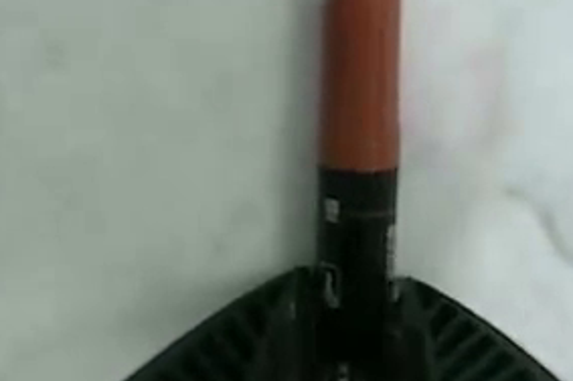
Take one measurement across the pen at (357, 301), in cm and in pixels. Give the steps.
Physical size ≈ 1.0 cm
Opposite edges: (318, 300), (391, 303)
Size in the image = √((391 − 318)² + (303 − 300)²) = 73 px
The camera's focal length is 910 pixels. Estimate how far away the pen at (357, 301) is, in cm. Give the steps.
Depth = focal length × physical size ÷ size in the image = 910 × 1.0 ÷ 73 = 12.5 cm
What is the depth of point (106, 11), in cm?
12.1
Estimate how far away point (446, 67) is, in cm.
12.8
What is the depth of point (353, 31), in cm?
12.2
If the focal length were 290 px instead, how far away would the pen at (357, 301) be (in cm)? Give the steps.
Depth = focal length × physical size ÷ size in the image = 290 × 1.0 ÷ 73 = 4.0 cm
